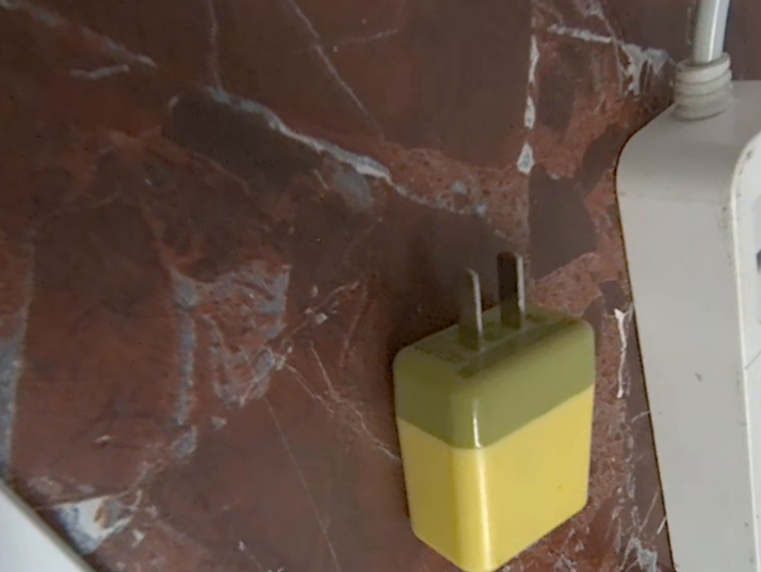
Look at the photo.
Query: Which way do you tap the yellow adapter, left or right in this view, to close the gap between it and the power strip?
Result: right
Query: If a spotlight sweeping sideways lit the power strip first and then the yellow adapter, which way was it moving, left or right?
Result: left
Query: Treating the image as a 2D array with row 0 at the bottom, is the yellow adapter in a lower-numbered row than the power strip?
Result: yes
